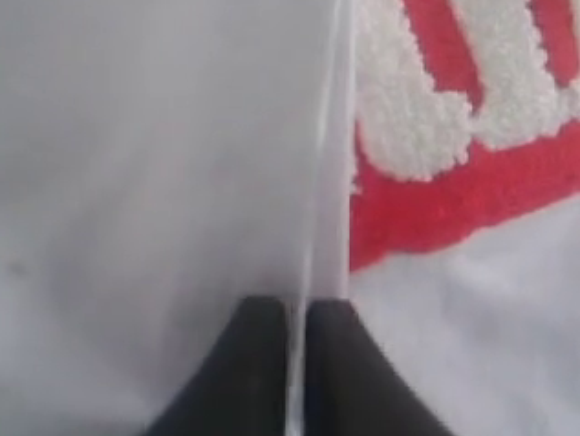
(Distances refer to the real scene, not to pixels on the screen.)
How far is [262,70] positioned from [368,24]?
2.5 cm

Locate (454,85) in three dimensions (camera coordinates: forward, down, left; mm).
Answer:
(159, -24, -29)

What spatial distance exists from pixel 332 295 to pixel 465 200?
33 millimetres

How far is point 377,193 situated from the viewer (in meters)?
0.15

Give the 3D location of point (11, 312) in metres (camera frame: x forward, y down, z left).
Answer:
(0.125, 0.013, 0.038)

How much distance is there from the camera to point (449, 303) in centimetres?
16.0

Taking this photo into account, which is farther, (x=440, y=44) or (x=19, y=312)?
(x=440, y=44)

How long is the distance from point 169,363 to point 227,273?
0.61 inches

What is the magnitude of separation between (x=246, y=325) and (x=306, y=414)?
1.2 centimetres

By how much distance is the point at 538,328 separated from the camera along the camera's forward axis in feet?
0.56

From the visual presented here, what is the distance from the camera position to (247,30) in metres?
0.14

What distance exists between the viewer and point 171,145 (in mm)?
134

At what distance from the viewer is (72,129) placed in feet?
0.42

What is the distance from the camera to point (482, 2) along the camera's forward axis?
6.37 inches

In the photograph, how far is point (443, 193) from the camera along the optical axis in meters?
0.16

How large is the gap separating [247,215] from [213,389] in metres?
0.05

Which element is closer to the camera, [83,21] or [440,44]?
[83,21]

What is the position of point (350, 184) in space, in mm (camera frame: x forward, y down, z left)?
(148, -6, -10)

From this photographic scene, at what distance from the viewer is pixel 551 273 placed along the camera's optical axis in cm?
17.1
